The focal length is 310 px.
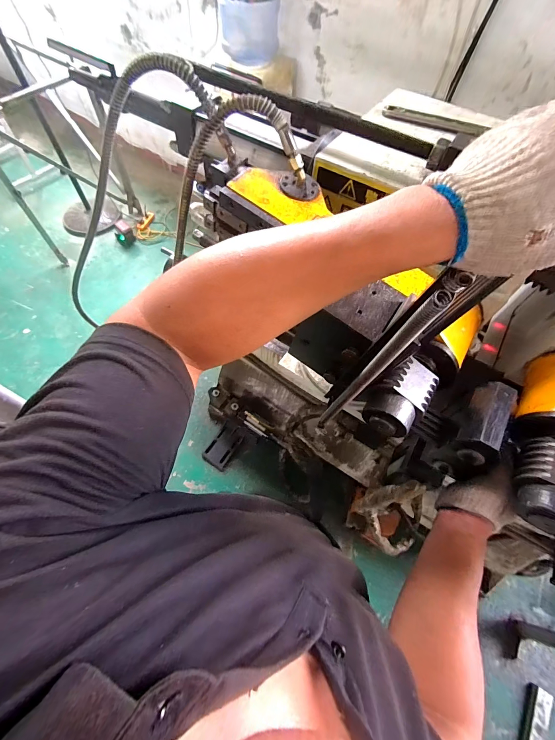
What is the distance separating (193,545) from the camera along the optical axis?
0.738ft

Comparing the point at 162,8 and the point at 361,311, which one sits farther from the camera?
the point at 162,8

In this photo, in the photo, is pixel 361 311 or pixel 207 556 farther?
pixel 361 311

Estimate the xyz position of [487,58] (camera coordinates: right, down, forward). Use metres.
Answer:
(0.814, -1.208, 1.196)

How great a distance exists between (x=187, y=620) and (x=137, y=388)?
146 mm

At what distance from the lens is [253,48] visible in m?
1.402

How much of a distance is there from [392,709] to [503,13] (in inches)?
74.28

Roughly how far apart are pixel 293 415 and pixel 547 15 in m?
1.698

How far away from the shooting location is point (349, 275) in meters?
0.218

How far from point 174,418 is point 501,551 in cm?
151.5

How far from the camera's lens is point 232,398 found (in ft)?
4.870

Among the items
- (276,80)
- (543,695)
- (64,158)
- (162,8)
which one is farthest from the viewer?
(64,158)

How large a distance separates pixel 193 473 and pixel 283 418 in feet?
1.720

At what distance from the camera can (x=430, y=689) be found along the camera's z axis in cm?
35.6

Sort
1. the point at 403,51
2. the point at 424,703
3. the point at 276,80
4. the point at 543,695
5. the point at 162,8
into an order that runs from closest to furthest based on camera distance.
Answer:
the point at 424,703
the point at 543,695
the point at 403,51
the point at 276,80
the point at 162,8

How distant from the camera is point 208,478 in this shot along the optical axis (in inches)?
59.21

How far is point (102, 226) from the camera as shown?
2143mm

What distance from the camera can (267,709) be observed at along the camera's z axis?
0.542ft

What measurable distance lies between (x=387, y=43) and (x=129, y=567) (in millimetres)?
1970

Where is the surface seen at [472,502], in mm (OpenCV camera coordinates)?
(271, 184, 429)

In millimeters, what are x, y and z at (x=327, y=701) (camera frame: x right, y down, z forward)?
(30, 201, 187)

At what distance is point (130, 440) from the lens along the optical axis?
0.209m
